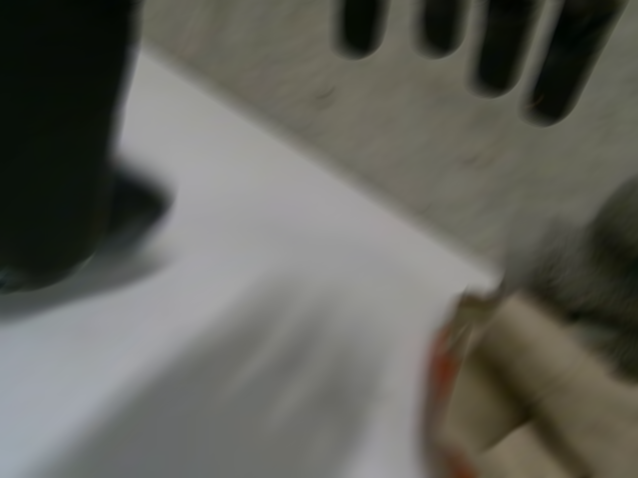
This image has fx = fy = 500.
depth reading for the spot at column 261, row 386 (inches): 9.7
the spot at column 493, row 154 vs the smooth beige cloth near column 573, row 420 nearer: smooth beige cloth near column 573, row 420
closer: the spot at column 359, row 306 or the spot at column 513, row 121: spot at column 359, row 306
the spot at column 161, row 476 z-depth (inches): 7.2
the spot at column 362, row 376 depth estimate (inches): 11.6
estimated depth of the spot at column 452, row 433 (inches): 9.2
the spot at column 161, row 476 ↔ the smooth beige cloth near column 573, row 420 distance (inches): 6.3
